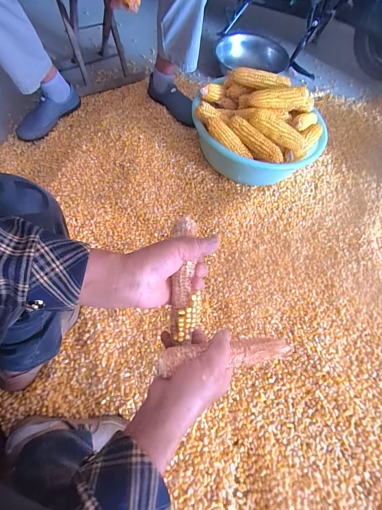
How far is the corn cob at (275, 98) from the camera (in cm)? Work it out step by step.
Endpoints: (246, 102), (311, 102)
Physical span ~ 19.6 cm
Span in pixels = 311 - 246 = 65 px
Focal length ~ 260 px
Distance = focal length * physical span / span in pixels = 260 * 19.6 / 65 = 78.4 cm
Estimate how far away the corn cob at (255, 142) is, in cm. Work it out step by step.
Endpoints: (229, 120), (281, 163)
Physical span ~ 19.5 cm
Span in pixels = sqrt((281 - 229)**2 + (163 - 120)**2) = 67 px
Distance = focal length * physical span / span in pixels = 260 * 19.5 / 67 = 75.7 cm
